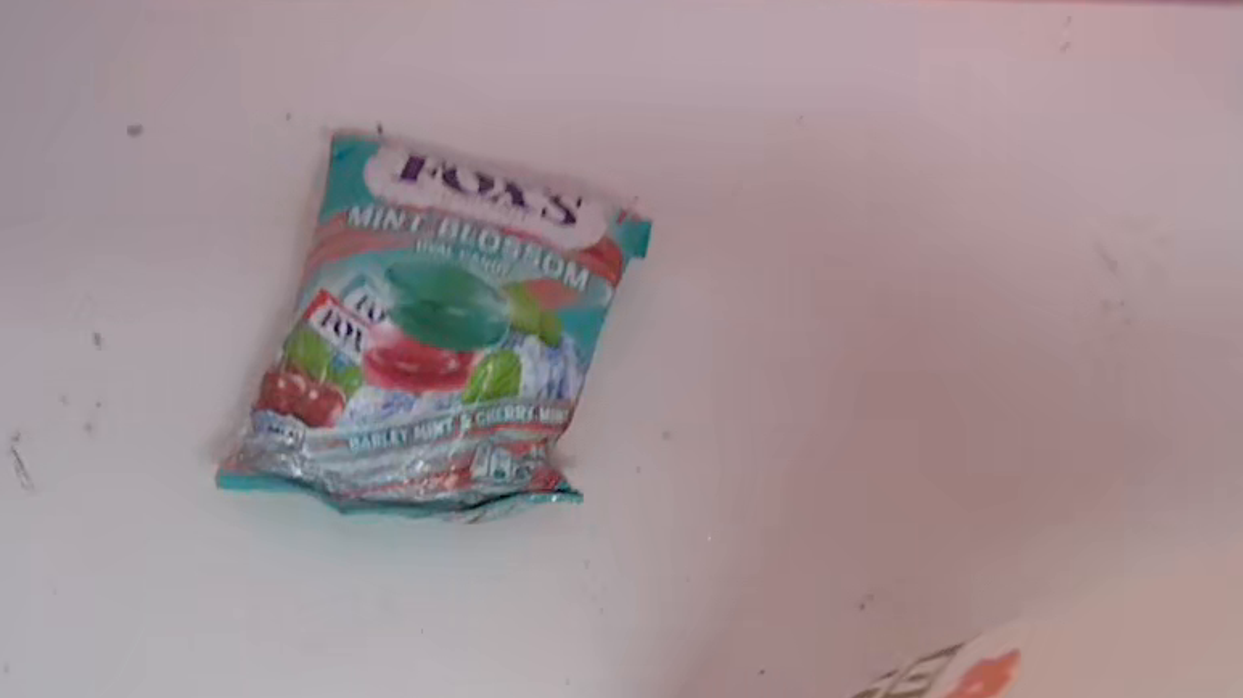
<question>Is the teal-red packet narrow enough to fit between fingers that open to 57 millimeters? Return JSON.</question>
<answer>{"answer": false}</answer>
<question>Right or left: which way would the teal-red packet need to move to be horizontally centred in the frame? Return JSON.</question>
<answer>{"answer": "right"}</answer>
